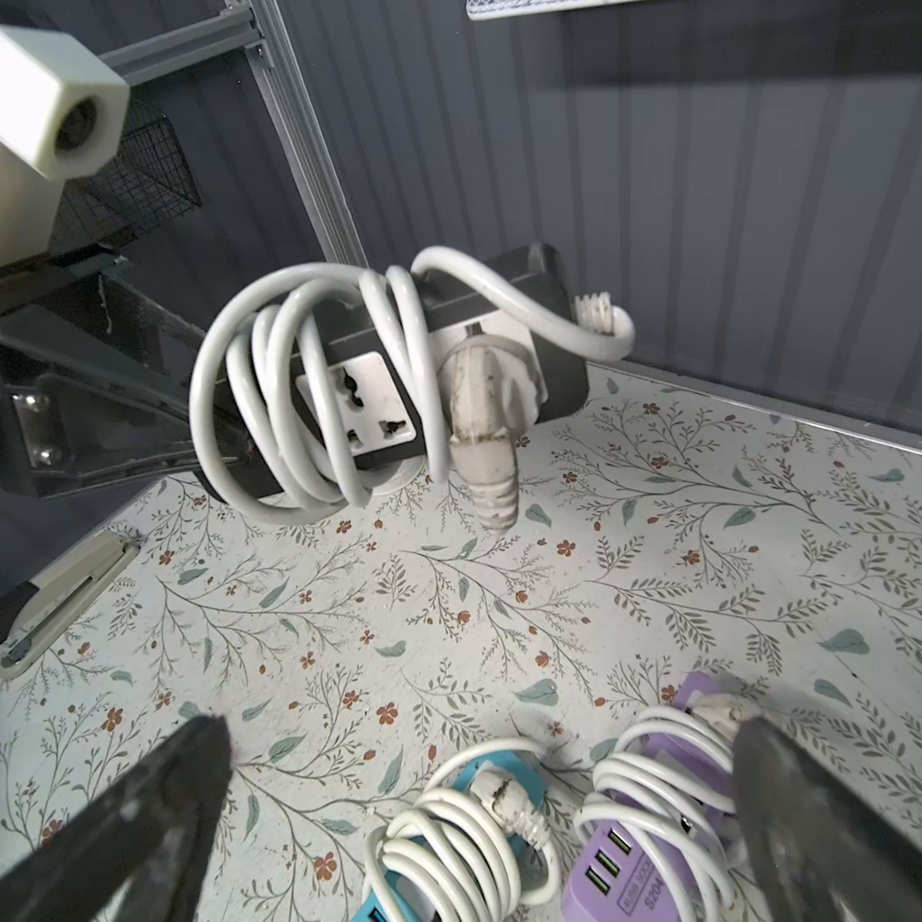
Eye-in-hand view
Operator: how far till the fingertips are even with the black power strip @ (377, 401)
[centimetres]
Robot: The forward offset of the black power strip @ (377, 401) from the gripper's fingertips along the tool axis is 9.9 cm.
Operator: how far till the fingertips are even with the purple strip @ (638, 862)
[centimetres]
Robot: The forward offset of the purple strip @ (638, 862) from the gripper's fingertips along the tool axis is 8.9 cm.
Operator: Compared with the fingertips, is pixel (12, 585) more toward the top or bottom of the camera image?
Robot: Pixel (12, 585) is closer to the top edge than the fingertips.
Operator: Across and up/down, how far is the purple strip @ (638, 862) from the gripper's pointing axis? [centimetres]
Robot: To line the gripper up with the purple strip @ (638, 862) in its own frame, it should move 7.9 cm to the right and 20.9 cm down.
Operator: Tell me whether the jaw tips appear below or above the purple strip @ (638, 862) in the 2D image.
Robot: In the 2D image, the jaw tips are above the purple strip @ (638, 862).
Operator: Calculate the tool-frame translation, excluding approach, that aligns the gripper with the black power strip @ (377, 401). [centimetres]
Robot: In the gripper's own frame, pointing the fingers straight at the black power strip @ (377, 401) calls for a shift of 3.7 cm to the left and 2.5 cm up.
